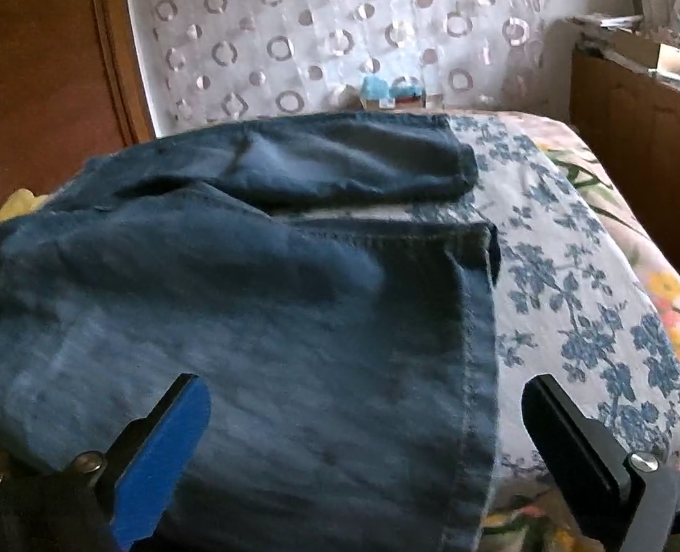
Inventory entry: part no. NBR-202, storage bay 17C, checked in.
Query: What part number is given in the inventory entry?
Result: NBR-202
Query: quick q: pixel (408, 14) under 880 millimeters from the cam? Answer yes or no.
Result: No
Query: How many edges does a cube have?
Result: 12 edges
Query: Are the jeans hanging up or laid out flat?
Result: They are laid out flat.
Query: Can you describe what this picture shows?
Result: A pair of blue jeans lies on a surface covered with flower-patterned fabric, with two gripper fingers in the foreground and a circle-patterned backdrop behind.
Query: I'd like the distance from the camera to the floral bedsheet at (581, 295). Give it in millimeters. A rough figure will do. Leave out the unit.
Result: 125
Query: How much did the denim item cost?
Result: The photo can't show that.
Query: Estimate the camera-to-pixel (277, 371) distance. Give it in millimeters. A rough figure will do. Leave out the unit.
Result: 95
